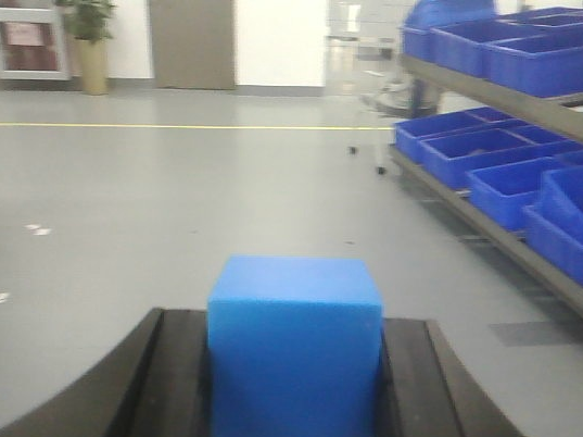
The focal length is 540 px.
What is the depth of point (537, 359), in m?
1.71
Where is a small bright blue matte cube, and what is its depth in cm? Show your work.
Position in the image: (293, 352)
Edges: (209, 353), (380, 360)
Size in the image = √((380 - 209)² + (360 - 353)²) = 171 px
Real size ≈ 3.5 cm
Depth = focal length · real size / size in the image = 540 · 3.5 / 171 = 11.1 cm
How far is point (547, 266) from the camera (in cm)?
190.2
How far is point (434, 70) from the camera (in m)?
2.66
